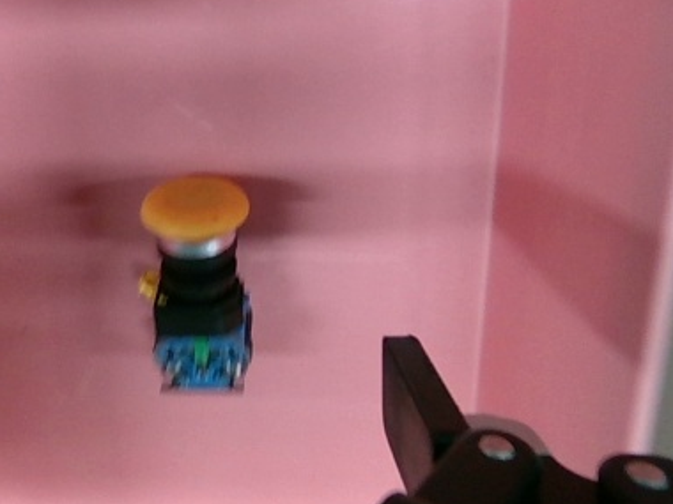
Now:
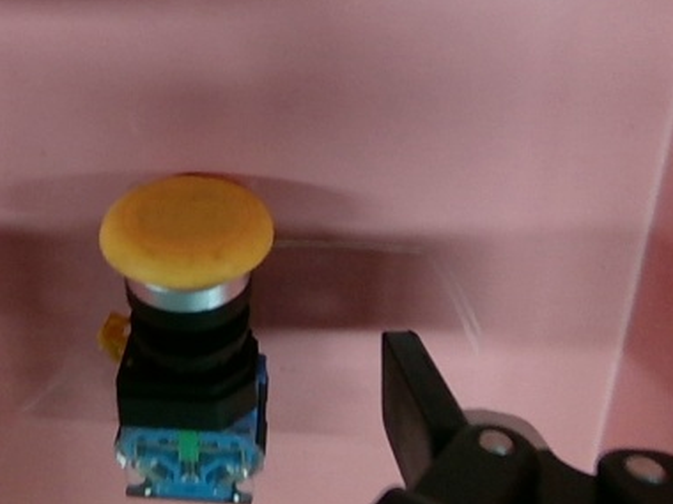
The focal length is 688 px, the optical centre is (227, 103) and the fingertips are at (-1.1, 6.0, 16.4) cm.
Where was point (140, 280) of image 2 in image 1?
[166, 238]
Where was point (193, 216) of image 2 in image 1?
[200, 191]
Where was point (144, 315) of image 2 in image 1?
[169, 263]
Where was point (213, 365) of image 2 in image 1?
[215, 294]
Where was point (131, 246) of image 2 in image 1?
[161, 216]
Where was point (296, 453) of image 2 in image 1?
[274, 352]
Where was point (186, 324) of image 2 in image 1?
[196, 267]
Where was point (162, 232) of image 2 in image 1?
[180, 207]
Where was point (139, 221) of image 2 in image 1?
[166, 201]
